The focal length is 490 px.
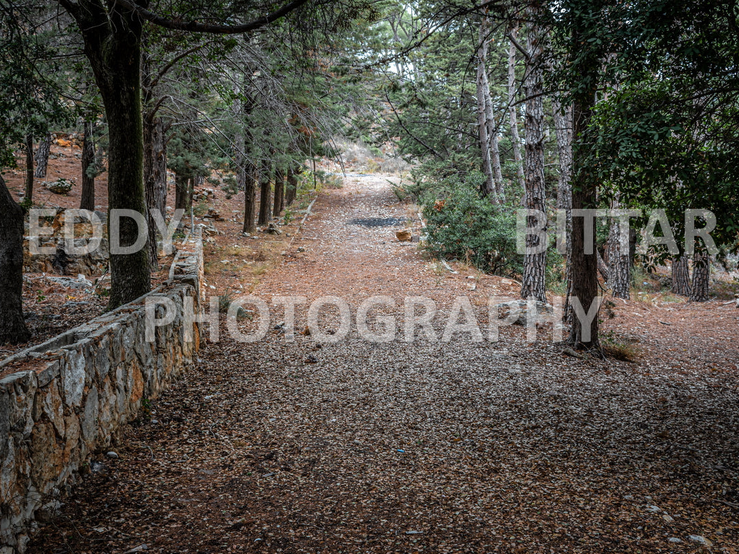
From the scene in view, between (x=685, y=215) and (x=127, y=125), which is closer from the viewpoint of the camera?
(x=685, y=215)

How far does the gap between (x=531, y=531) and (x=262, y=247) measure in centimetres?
1281

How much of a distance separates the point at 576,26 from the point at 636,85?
2.92ft

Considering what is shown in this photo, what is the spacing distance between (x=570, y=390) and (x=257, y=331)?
186 inches

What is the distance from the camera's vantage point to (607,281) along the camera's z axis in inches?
544

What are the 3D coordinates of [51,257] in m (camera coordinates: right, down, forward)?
(-6.70, -0.42, 10.21)

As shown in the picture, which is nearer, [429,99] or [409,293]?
[409,293]

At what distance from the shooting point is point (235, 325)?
8087 mm

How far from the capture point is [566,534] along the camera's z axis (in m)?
3.03

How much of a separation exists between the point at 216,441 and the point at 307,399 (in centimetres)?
121

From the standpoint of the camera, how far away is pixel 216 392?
5.50 meters

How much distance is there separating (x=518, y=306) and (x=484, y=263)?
4186 mm

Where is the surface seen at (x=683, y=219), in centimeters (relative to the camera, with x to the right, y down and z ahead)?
(249, -46, 386)

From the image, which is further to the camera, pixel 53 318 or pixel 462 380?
pixel 53 318

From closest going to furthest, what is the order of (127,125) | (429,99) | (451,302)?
(127,125)
(451,302)
(429,99)

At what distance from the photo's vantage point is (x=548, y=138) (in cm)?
1619

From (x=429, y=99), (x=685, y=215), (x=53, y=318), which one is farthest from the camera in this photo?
(x=429, y=99)

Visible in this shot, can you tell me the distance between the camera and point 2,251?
21.4 ft

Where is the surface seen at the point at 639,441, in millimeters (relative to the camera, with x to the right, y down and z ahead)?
(2396, 1463, 4312)

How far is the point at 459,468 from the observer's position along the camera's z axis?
3.90 meters

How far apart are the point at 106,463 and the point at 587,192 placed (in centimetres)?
508

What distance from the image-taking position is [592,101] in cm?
534

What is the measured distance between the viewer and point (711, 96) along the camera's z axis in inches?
152
